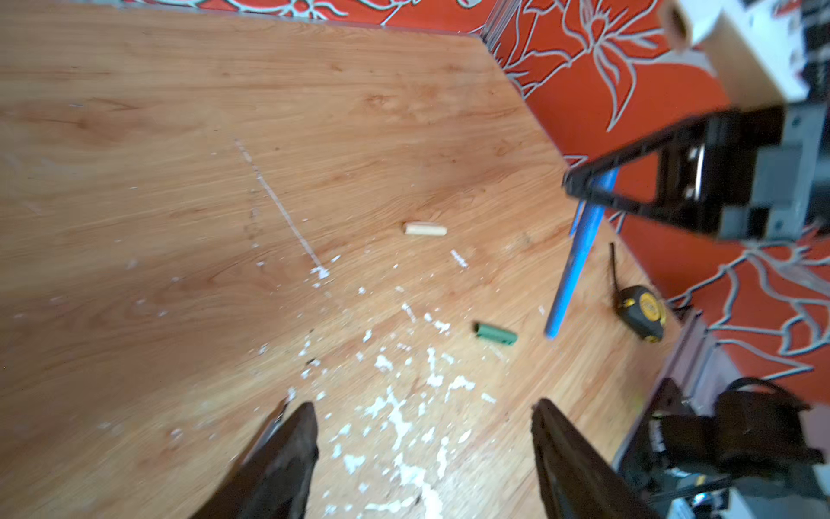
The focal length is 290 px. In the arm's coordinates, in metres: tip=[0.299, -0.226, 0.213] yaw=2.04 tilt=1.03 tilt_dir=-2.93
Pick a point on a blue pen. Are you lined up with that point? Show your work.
Blue pen: pixel (592, 213)
Spot straight below the gripper: (328, 423)
Error right in the picture ≈ 0.145 m
Error up in the picture ≈ 0.124 m
Picture right, in the arm's axes = (cos(yaw), sin(yaw)) = (cos(2.04), sin(2.04)) = (-0.452, 0.892)
Picture up, in the arm's axes = (-sin(yaw), cos(yaw)) = (-0.892, -0.452)
Move = error right × picture right + error up × picture up = 0.145 × (-0.452, 0.892) + 0.124 × (-0.892, -0.452) = (-0.176, 0.073) m
Goal = tip + move = (0.299, -0.226) + (-0.176, 0.073) = (0.123, -0.153) m
Distance to move = √((-0.176)² + 0.073²) = 0.191 m
Lined up (within 0.02 m)? 0.191 ≥ 0.02, so no
